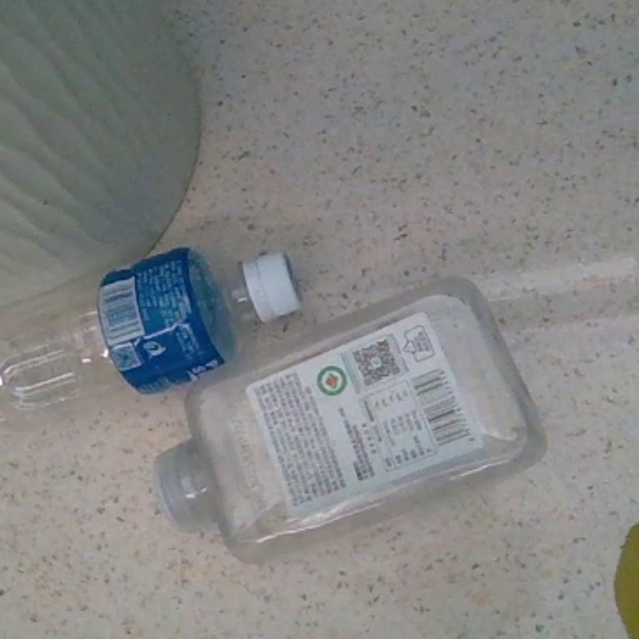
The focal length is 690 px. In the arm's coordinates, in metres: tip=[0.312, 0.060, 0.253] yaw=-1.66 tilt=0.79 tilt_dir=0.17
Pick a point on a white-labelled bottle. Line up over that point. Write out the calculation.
White-labelled bottle: pixel (359, 412)
Going straight down, the gripper lands at: (404, 528)
Offset right in the picture ≈ -0.012 m
Offset up in the picture ≈ 0.047 m
Picture right, in the arm's axes = (cos(yaw), sin(yaw)) = (cos(-1.66), sin(-1.66)) = (-0.089, -0.996)
Picture up, in the arm's axes = (-sin(yaw), cos(yaw)) = (0.996, -0.089)
Move = offset right * picture right + offset up * picture up = -0.012 * (-0.089, -0.996) + 0.047 * (0.996, -0.089) = (0.048, 0.008) m
Goal = tip + move = (0.312, 0.060) + (0.048, 0.008) = (0.360, 0.068) m
Length of the move = sqrt(0.048^2 + 0.008^2) = 0.049 m
Lined up before the move (within 0.02 m)? 0.049 >= 0.02, so no
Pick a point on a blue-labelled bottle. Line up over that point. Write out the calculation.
Blue-labelled bottle: pixel (114, 337)
Going straight down, the gripper lands at: (404, 528)
Offset right in the picture ≈ -0.120 m
Offset up in the picture ≈ 0.084 m
Picture right, in the arm's axes = (cos(yaw), sin(yaw)) = (cos(-1.66), sin(-1.66)) = (-0.089, -0.996)
Picture up, in the arm's axes = (-sin(yaw), cos(yaw)) = (0.996, -0.089)
Move = offset right * picture right + offset up * picture up = -0.120 * (-0.089, -0.996) + 0.084 * (0.996, -0.089) = (0.094, 0.112) m
Goal = tip + move = (0.312, 0.060) + (0.094, 0.112) = (0.406, 0.172) m
Length of the move = sqrt(0.094^2 + 0.112^2) = 0.146 m
Lined up before the move (within 0.02 m)? 0.146 >= 0.02, so no
